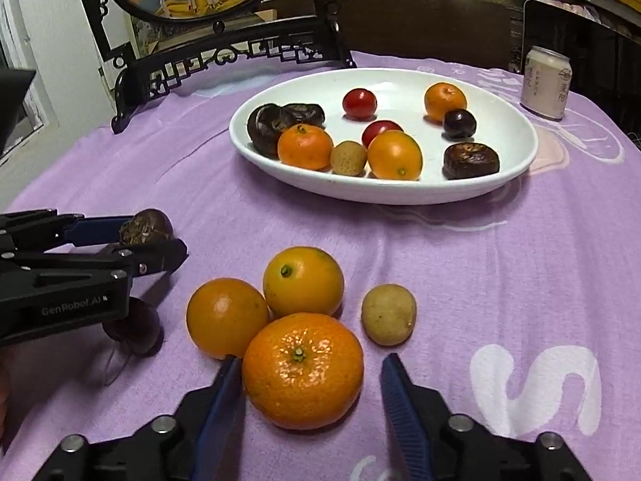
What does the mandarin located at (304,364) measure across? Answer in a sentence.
Edge to edge, the mandarin located at (304,364) spans 4.3 centimeters.
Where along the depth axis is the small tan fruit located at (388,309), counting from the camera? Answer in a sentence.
Judging by eye, the small tan fruit located at (388,309) is 12.9 centimeters from the camera.
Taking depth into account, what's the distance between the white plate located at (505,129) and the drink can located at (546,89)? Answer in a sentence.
The direct distance between the white plate located at (505,129) and the drink can located at (546,89) works out to 15.8 centimeters.
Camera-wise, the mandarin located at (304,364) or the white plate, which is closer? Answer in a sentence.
Between the mandarin located at (304,364) and the white plate, the one closer to the camera is the mandarin.
